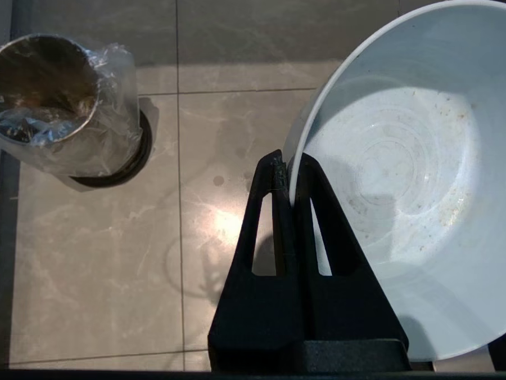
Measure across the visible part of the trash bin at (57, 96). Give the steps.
True size ≈ 23.6 cm
Opposite edges: (57, 35), (57, 174)
Size in the image = 174 − 35 = 139 px
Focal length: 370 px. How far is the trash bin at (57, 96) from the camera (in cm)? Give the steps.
Depth = focal length × true size ÷ size in the image = 370 × 23.6 ÷ 139 = 62.8 cm
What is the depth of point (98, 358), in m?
0.78
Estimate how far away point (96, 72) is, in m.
0.57
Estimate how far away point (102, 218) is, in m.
0.83
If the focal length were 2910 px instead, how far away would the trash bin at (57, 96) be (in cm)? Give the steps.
Depth = focal length × true size ÷ size in the image = 2910 × 23.6 ÷ 139 = 494.1 cm
